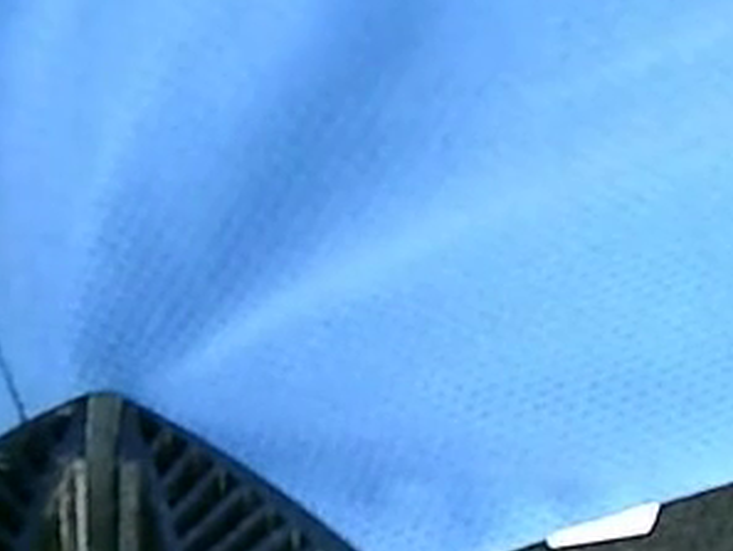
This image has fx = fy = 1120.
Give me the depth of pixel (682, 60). 13.0 cm or so.
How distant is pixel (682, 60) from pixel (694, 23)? Looks like 0.4 cm.
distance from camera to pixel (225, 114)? Approximately 11.5 cm.
